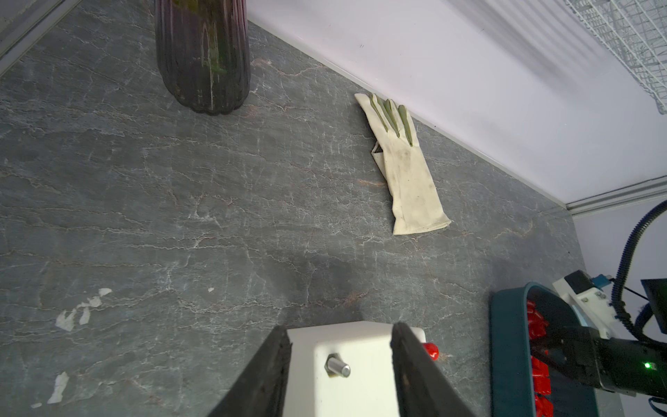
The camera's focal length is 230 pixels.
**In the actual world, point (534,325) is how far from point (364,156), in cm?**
They're about 42 cm apart.

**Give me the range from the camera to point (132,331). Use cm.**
21 cm from the camera.

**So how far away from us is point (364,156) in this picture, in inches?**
I'd estimate 16 in.

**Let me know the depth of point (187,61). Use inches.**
10 in or so.

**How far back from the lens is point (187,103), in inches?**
Roughly 11 in from the viewpoint.

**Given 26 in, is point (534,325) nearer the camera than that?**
yes

